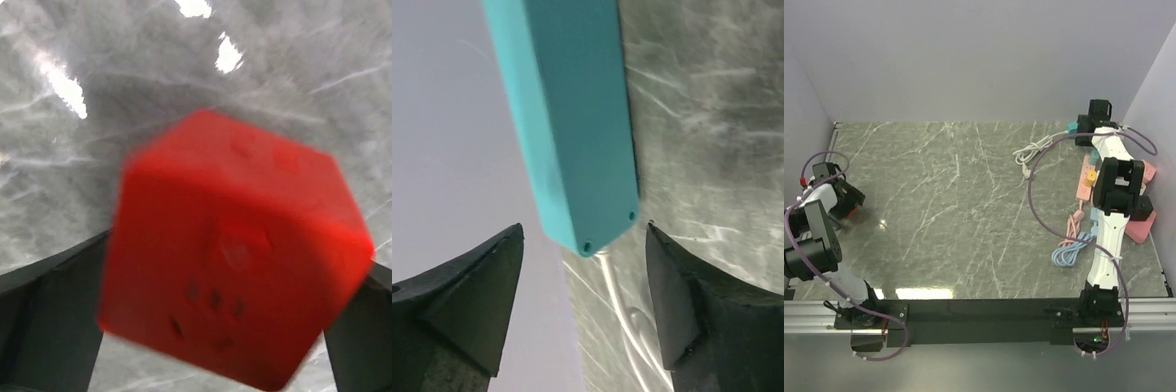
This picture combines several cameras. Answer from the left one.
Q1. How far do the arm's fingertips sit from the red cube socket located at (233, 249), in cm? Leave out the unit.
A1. 6.5

